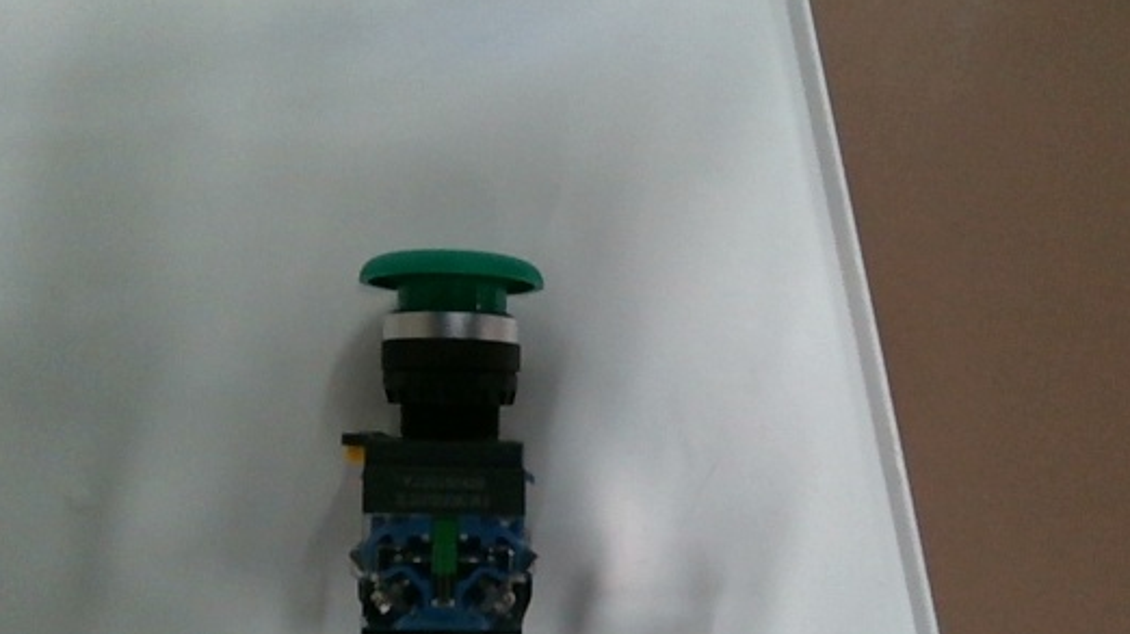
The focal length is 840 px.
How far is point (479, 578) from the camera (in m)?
0.171
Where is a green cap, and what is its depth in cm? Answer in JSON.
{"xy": [434, 278], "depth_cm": 17.1}
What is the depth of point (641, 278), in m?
0.208
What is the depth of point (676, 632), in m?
0.203
